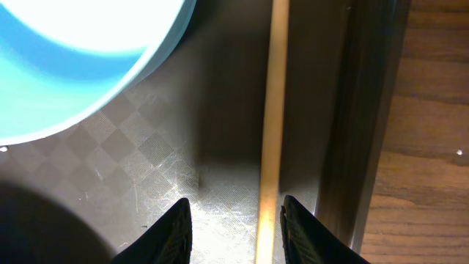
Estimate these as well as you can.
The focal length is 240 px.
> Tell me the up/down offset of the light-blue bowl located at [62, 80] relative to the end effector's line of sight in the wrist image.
50 millimeters up
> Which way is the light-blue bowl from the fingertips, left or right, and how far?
68 millimeters left
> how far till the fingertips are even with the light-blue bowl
Around 22 millimeters
